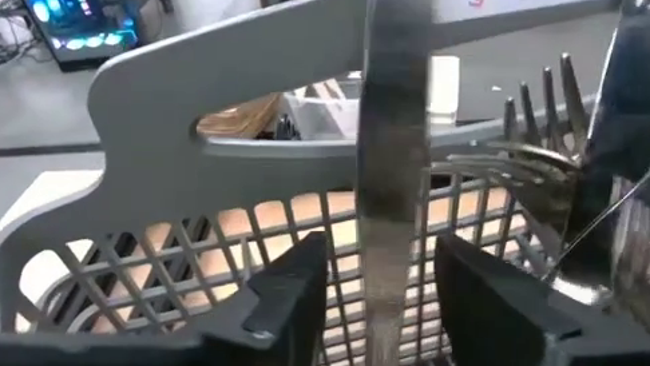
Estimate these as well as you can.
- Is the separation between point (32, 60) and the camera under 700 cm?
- Yes.
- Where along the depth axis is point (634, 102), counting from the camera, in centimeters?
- About 10.7 cm.
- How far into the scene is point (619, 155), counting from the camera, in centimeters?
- About 11.0 cm.
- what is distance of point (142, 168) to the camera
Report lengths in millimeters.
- About 115 mm.
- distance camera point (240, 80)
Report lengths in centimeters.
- About 10.6 cm.
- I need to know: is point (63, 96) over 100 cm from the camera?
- Yes.
